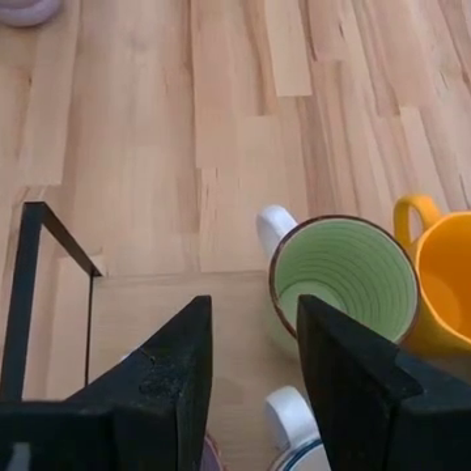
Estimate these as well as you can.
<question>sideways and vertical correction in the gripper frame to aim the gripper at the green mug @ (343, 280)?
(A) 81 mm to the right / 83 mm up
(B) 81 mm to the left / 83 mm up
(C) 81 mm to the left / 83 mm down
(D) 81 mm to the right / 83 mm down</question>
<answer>D</answer>
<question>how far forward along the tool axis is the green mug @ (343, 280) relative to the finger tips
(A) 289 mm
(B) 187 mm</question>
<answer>B</answer>
